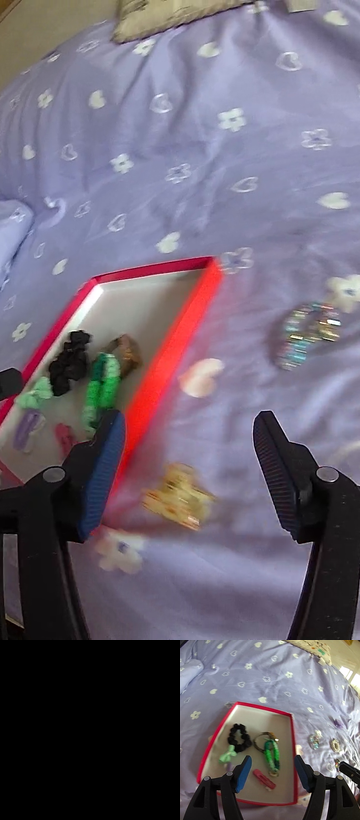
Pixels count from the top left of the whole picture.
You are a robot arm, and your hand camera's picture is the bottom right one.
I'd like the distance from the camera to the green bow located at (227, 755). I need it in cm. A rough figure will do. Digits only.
16
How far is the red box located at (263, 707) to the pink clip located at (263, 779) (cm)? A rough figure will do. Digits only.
24
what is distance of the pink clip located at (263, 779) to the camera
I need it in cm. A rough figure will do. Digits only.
16
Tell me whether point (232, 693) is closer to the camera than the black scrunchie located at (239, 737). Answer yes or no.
no
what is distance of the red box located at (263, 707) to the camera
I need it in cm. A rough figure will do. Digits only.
30
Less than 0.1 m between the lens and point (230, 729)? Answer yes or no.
no
